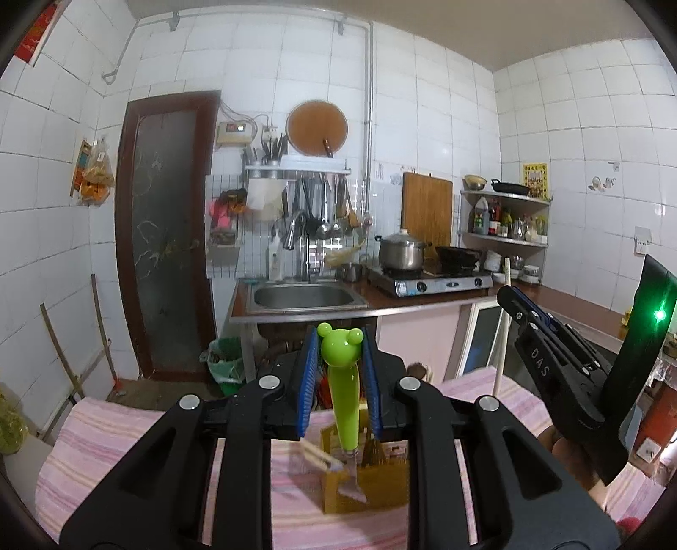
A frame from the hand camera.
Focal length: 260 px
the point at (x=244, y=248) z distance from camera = 142.8 cm
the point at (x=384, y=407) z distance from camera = 6.9 cm
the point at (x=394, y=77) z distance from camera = 146.3 cm
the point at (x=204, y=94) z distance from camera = 115.3 cm
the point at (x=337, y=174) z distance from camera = 145.3 cm
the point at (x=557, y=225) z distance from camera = 142.7 cm
